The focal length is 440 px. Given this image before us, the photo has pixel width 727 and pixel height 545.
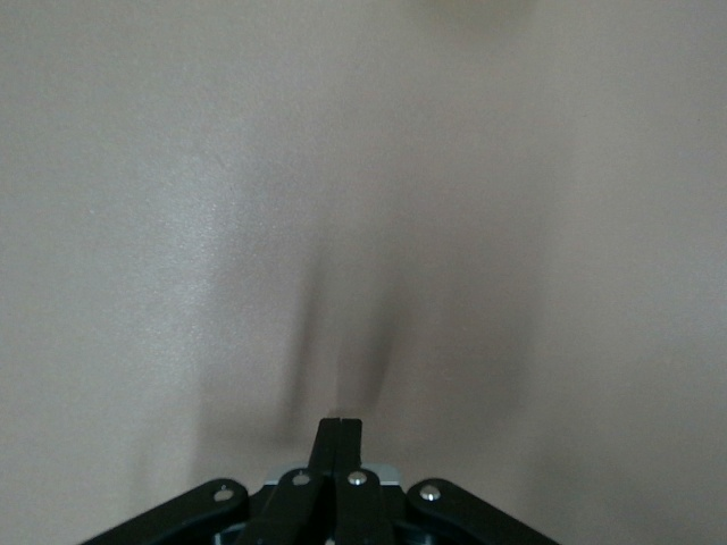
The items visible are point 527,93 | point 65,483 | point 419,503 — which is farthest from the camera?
point 527,93

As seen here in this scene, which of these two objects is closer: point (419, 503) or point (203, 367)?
point (419, 503)

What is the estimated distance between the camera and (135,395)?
0.512 feet

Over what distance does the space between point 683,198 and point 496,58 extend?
9.8 centimetres

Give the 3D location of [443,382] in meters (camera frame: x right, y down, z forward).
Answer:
(0.030, 0.041, 0.171)

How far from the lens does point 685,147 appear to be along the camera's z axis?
0.184 m

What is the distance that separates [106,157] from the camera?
15.4 centimetres

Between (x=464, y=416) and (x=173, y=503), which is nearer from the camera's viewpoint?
(x=173, y=503)

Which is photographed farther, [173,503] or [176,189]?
[176,189]

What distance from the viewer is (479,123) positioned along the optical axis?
0.172m

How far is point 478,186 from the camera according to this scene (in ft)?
0.565

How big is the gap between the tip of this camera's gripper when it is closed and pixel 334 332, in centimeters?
4.2

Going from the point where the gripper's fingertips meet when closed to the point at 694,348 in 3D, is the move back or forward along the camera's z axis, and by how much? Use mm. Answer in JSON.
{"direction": "forward", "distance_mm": 20}

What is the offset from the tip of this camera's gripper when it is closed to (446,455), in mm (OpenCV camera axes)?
(41, 7, 6)

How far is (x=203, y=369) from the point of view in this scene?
15.9 cm

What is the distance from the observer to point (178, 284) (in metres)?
0.158

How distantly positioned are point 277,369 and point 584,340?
0.123m

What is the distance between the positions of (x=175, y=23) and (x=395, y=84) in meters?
0.083

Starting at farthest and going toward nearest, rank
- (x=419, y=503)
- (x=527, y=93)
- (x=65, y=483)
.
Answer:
(x=527, y=93) > (x=65, y=483) > (x=419, y=503)

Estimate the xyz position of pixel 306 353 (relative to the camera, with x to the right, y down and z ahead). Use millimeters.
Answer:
(-23, 28, 164)

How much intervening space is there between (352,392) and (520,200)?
10.0 centimetres

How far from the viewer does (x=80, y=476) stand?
0.153 metres

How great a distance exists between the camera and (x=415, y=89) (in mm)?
169

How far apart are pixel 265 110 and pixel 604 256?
0.478 ft

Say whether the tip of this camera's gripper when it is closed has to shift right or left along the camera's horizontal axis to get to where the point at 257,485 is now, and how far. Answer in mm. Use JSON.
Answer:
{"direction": "left", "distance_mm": 30}

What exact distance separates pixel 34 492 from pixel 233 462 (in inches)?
2.64

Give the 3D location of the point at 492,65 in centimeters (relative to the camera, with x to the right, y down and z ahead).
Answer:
(5.0, -8.4, 17.3)
